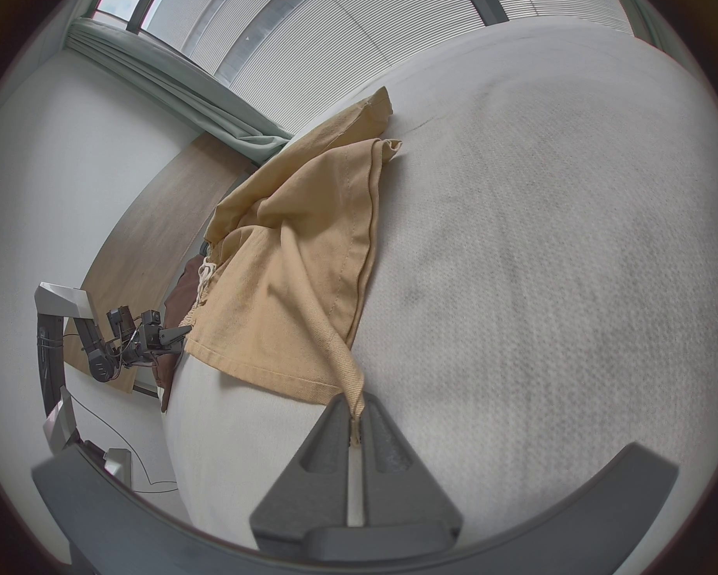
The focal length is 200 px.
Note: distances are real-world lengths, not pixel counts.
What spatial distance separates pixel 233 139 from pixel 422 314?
1423mm

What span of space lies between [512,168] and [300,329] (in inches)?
5.55

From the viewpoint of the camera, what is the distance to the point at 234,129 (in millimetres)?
870

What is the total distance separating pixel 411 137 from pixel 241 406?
0.25m

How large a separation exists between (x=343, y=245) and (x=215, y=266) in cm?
32.9

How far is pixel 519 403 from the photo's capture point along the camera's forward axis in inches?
1.71

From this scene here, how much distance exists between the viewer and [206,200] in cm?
90.1

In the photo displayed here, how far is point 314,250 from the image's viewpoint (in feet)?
0.44

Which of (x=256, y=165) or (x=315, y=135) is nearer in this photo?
(x=315, y=135)

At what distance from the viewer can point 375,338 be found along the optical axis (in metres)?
0.09

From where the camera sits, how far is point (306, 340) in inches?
4.32

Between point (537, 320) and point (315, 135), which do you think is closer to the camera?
point (537, 320)

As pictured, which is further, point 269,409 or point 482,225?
point 269,409

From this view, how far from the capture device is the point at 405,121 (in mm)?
163

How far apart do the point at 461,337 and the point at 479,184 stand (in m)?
0.07

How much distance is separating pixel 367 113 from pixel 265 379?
223 mm

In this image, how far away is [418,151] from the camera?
0.12 m

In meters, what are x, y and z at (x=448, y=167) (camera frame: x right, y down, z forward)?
(0.053, -0.069, 0.102)

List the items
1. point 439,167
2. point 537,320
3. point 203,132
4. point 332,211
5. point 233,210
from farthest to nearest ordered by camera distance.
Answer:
point 203,132, point 233,210, point 332,211, point 439,167, point 537,320

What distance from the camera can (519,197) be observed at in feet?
0.22

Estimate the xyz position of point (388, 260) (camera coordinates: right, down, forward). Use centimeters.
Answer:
(1.5, -1.4, 10.3)

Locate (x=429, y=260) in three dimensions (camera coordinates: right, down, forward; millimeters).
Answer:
(31, -12, 86)

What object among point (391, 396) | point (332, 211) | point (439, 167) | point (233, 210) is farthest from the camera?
point (233, 210)
